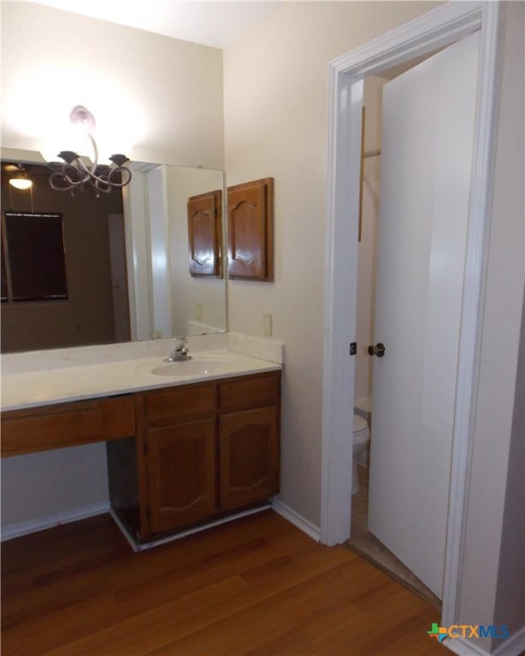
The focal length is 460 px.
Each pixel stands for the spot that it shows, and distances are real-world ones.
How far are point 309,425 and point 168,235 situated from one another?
4.29 feet

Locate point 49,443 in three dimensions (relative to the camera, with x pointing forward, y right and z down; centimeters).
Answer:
(186, -86, 47)

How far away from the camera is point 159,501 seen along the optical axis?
2.14m

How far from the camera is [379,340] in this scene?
7.00 feet

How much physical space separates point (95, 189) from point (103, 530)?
1.73 m

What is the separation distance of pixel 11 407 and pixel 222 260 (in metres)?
1.41

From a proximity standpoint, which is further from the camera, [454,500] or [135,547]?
[135,547]

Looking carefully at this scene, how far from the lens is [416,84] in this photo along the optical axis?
1.85 meters

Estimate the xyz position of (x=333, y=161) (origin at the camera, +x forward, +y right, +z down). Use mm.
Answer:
(1969, 302, -715)

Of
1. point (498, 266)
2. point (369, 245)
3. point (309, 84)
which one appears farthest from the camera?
point (369, 245)

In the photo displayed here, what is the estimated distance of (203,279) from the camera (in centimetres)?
272

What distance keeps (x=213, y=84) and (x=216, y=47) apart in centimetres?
19

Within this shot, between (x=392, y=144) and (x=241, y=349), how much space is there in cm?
135

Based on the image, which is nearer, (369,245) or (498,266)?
(498,266)

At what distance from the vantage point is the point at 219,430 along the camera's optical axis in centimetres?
227

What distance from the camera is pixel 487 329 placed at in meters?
1.47

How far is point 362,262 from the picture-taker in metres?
3.22

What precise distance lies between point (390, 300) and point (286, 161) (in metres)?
0.85

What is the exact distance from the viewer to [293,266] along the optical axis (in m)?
2.27

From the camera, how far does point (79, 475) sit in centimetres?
242

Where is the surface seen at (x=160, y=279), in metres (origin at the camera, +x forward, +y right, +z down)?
(2.58, -0.57, -0.27)

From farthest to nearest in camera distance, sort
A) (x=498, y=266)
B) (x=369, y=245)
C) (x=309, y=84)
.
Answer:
(x=369, y=245), (x=309, y=84), (x=498, y=266)
